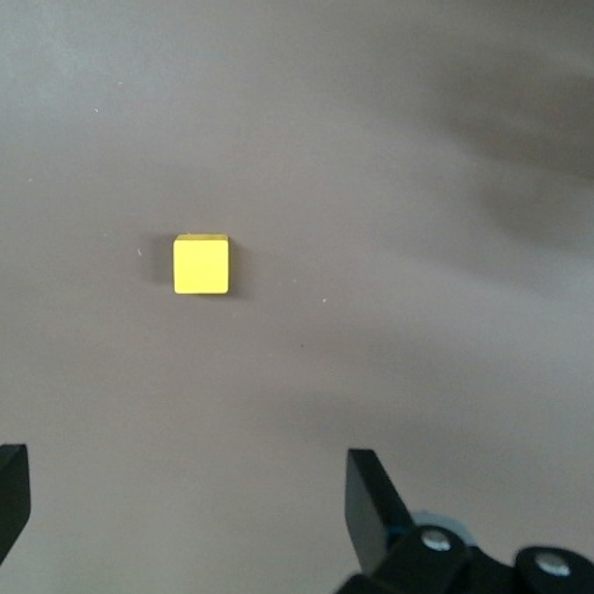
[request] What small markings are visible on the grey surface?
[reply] Scattered tiny white specks
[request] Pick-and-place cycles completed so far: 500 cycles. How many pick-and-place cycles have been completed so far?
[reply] 500 cycles
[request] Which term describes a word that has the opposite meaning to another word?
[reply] An antonym
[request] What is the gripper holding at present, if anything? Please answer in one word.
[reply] Nothing
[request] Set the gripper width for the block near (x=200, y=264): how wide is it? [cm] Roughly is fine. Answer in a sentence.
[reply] The true width of the block near (x=200, y=264) is 5 centimeters.
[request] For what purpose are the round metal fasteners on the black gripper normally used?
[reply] They are normally used to hold parts together.
